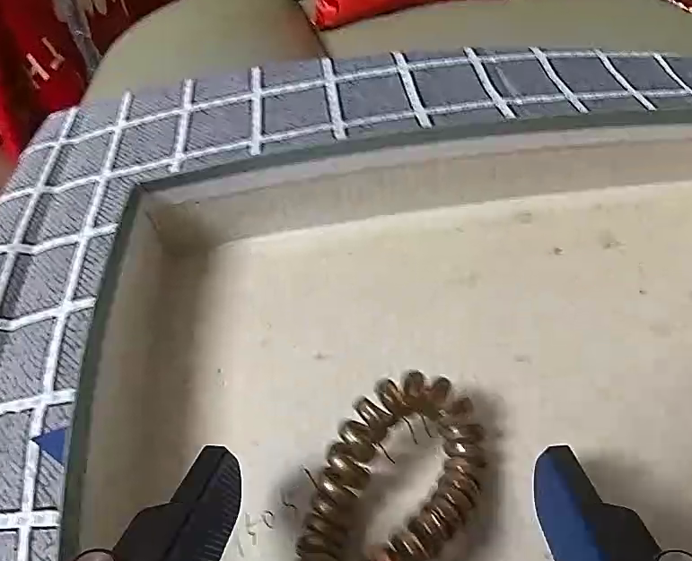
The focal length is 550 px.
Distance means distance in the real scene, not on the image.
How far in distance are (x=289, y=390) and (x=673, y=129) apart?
0.167 m

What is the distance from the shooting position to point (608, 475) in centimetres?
12.3

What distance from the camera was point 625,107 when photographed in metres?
0.243

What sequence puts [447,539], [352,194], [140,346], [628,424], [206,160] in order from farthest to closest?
[206,160], [352,194], [140,346], [628,424], [447,539]

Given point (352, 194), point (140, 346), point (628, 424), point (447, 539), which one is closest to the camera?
point (447, 539)

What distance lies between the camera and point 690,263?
0.166 m

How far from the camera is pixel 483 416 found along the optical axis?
5.53 inches

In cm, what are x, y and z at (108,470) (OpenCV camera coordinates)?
(-6.0, 4.6, 12.4)

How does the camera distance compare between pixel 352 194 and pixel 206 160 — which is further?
pixel 206 160

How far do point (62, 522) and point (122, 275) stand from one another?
77mm

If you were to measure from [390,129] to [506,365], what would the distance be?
0.448 feet

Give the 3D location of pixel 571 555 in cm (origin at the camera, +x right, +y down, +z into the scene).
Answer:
(3.9, 4.8, 8.2)

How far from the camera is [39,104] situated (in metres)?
0.592

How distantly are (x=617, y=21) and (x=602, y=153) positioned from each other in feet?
1.477

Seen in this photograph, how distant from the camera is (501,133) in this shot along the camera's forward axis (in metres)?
0.179

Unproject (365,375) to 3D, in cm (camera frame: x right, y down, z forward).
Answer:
(0.5, 2.7, 15.5)

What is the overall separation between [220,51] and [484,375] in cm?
43.1

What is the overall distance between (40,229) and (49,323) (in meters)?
0.064

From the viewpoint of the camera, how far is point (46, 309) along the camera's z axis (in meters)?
0.198

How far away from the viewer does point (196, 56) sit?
46.3 centimetres

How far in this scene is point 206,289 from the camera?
18.6cm

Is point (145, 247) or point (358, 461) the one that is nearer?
point (358, 461)

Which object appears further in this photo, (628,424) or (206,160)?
(206,160)
